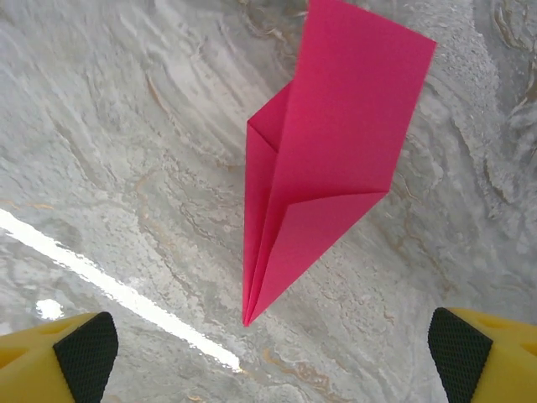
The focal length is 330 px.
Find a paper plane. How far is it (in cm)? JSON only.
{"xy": [325, 140], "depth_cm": 18.8}
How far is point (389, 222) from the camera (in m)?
0.228
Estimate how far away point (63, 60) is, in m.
0.189
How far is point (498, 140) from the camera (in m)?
0.239
